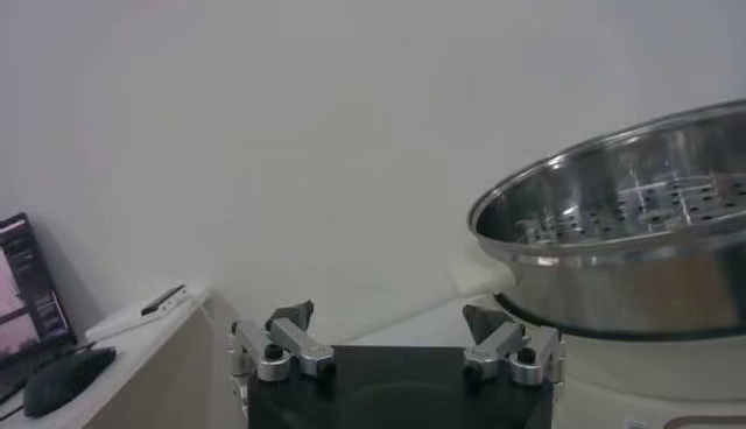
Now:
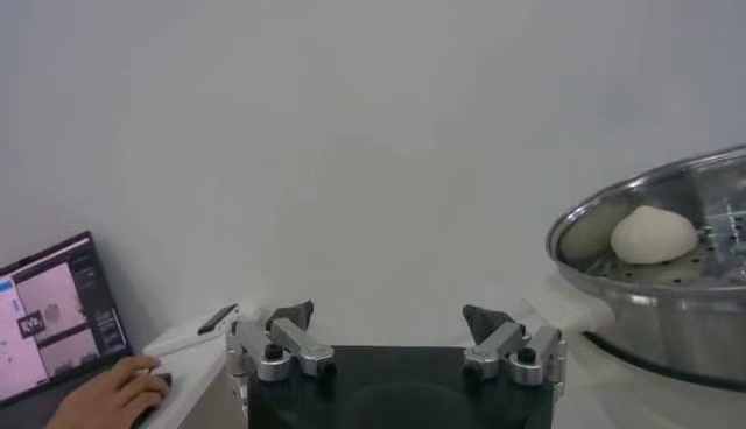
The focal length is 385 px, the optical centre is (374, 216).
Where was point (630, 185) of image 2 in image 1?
[549, 163]
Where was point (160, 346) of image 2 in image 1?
[103, 329]
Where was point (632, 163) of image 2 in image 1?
[566, 143]
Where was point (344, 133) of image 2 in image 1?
[288, 112]
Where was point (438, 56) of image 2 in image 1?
[380, 35]
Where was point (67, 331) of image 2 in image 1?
[4, 317]
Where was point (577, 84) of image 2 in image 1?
[514, 65]
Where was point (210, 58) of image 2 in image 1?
[148, 33]
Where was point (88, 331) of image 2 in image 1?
[26, 316]
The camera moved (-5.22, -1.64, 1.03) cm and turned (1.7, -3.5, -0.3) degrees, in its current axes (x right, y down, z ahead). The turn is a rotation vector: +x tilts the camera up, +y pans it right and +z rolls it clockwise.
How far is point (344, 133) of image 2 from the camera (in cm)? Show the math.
Match in image 1: (288, 112)
Lens distortion: small
With the camera's turn undone = (288, 112) rotated by (-1.7, 3.5, 0.3) degrees = (313, 125)
Parallax in x = 313 - 344 = -31 px
Pixels from centre = 313 - 374 = -61 px
Depth = (focal length * move right - pixels from centre * move ahead) / parallax = (385 * (-5.22) - (-61) * 1.03) / (-31) = (-2009.7 - (-62.83)) / (-31) = -1946.87 / (-31) = 62.8 cm
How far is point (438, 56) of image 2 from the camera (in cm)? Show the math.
Match in image 1: (380, 35)
Lens distortion: small
With the camera's turn undone = (380, 35) rotated by (-1.7, 3.5, 0.3) degrees = (404, 48)
Parallax in x = 404 - 438 = -34 px
Pixels from centre = 404 - 374 = 30 px
Depth = (focal length * move right - pixels from centre * move ahead) / parallax = (385 * (-5.22) - 30 * 1.03) / (-34) = (-2009.7 - 30.9) / (-34) = -2040.6 / (-34) = 60.0 cm
